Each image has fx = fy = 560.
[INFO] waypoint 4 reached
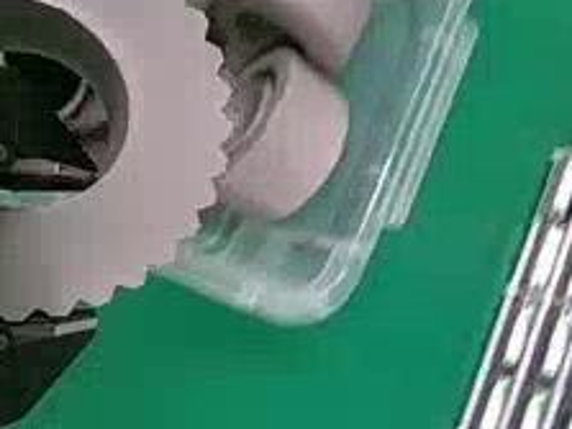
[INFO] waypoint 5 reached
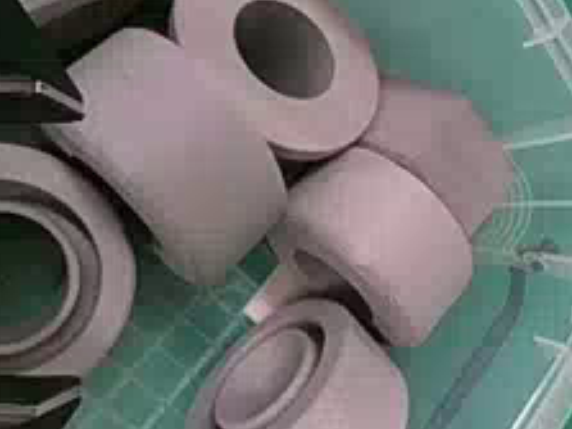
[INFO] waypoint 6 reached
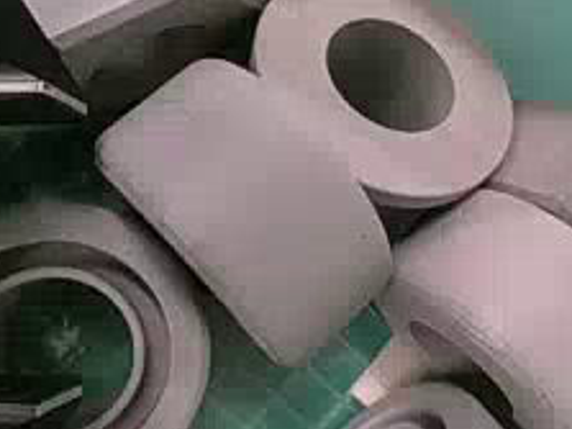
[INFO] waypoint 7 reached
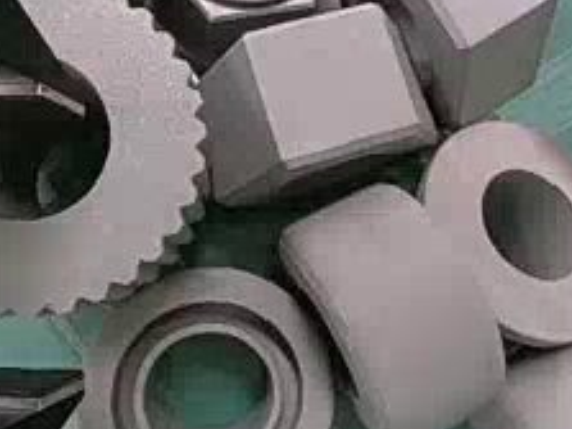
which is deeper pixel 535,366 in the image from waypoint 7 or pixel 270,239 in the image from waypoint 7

Pixel 270,239 in the image from waypoint 7.

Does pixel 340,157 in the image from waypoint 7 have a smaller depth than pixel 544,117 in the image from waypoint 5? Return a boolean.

True

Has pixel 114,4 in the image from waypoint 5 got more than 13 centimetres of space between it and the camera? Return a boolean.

True

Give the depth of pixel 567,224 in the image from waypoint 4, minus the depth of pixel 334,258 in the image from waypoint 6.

37.4 centimetres.

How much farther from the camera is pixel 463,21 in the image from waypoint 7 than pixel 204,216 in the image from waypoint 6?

4.9 centimetres.

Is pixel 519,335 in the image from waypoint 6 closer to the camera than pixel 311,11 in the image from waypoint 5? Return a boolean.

True

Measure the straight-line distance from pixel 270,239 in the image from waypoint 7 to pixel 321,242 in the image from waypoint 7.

7.5 centimetres.

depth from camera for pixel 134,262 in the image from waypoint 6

18.5 centimetres.

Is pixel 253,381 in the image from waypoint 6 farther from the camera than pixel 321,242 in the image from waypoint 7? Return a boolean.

True

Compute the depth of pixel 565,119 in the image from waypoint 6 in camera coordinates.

20.0 centimetres.

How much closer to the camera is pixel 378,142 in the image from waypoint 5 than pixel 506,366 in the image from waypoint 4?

27.0 centimetres.

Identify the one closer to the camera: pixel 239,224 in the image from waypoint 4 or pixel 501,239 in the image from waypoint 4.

Pixel 239,224 in the image from waypoint 4.

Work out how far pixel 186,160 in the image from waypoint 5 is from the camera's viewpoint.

19.4 centimetres.

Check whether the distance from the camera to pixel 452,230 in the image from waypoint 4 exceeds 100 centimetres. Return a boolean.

False

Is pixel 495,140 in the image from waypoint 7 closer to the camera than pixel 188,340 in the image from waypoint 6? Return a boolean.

False

